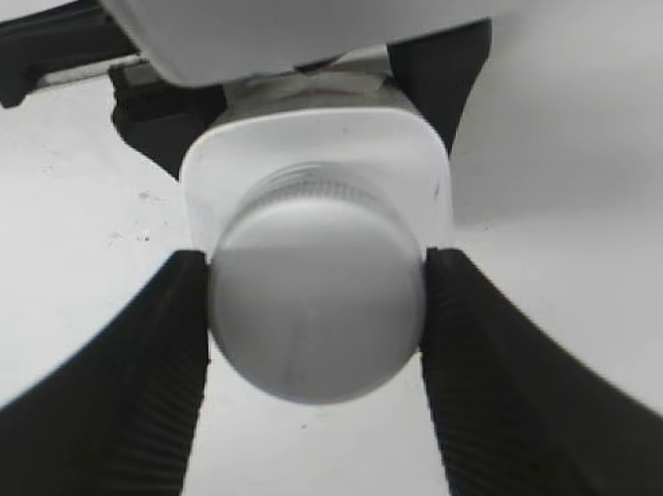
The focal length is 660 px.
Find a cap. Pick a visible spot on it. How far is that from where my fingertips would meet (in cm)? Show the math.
Where the fingertips would meet: at (318, 300), depth ≈ 12.1 cm
Cap: at (315, 315), depth ≈ 10.8 cm
Forward = object depth - fingertip depth = 10.8 - 12.1 = -1.3 cm
Right of the fingertips ≈ 0.0 cm
Down from the fingertips ≈ 0.0 cm
Distance = sqrt(forward^2 + right^2 + down^2) = sqrt((-1.3)^2 + 0.0^2 + 0.0^2) = 1.3 cm
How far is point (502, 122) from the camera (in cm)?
23.3
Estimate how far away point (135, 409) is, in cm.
7.6
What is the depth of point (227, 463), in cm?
25.9
